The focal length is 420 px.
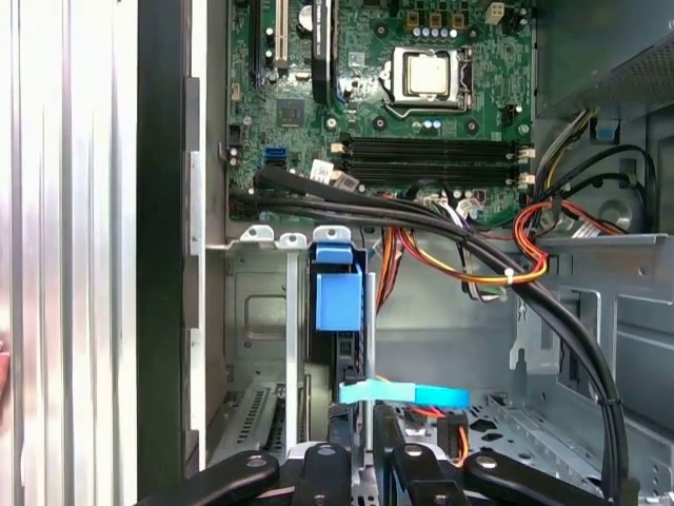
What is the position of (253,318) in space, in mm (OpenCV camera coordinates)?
(-70, 50, 345)

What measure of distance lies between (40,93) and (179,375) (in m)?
0.30

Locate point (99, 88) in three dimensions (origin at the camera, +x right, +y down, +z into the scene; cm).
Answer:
(-19.5, -14.0, 33.8)

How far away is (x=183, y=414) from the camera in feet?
0.58

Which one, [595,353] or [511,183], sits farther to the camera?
[511,183]

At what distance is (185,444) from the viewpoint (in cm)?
17.8

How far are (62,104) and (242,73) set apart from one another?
0.15 m

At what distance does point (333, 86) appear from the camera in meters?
0.31

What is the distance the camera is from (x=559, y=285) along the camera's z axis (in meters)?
0.30

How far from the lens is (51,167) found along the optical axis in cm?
33.8

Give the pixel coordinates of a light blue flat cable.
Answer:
(405,395)

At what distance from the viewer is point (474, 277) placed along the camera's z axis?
25.9 cm

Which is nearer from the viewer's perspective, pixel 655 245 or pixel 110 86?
pixel 655 245

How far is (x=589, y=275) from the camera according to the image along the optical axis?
0.27 m

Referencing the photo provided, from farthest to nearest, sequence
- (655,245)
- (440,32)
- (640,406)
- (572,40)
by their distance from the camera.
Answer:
(440,32) > (572,40) > (640,406) > (655,245)

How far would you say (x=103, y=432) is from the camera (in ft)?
1.13

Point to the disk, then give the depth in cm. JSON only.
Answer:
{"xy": [339, 300], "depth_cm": 19.2}

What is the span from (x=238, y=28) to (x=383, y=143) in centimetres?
14.7

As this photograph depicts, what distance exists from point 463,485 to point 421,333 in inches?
10.08
